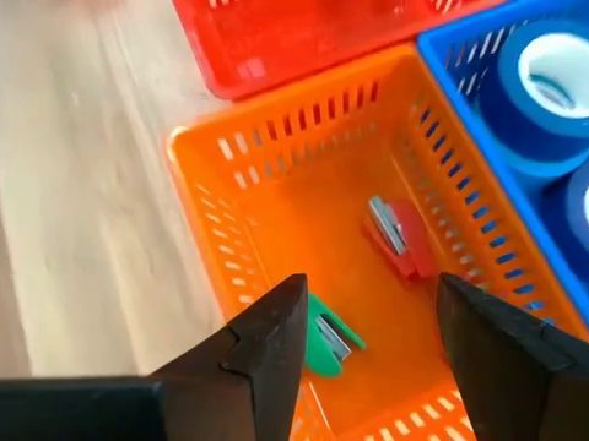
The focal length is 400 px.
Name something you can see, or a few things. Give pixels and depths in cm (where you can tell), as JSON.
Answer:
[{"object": "orange basket", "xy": [247, 263]}, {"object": "red staple remover", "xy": [396, 237], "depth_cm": 18.9}]

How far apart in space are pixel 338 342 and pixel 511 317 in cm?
10.5

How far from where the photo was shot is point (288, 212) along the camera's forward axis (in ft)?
0.668

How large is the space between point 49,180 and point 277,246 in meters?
0.124

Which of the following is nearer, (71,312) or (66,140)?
(71,312)

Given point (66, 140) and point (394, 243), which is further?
point (66, 140)

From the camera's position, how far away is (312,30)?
236mm

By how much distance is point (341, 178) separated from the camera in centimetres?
20.7

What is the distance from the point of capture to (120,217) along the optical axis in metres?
0.211

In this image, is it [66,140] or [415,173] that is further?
[66,140]

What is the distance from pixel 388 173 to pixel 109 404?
185 millimetres

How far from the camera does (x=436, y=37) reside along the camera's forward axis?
16.3 cm

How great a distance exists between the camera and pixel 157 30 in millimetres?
245

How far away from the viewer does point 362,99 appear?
178 millimetres

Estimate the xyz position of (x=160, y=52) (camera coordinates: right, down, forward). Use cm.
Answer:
(-7.7, -9.8, 24.0)

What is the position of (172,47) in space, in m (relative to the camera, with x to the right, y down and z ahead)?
(-0.070, -0.101, 0.240)

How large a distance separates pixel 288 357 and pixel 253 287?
8.9cm

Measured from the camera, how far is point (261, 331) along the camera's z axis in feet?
0.241
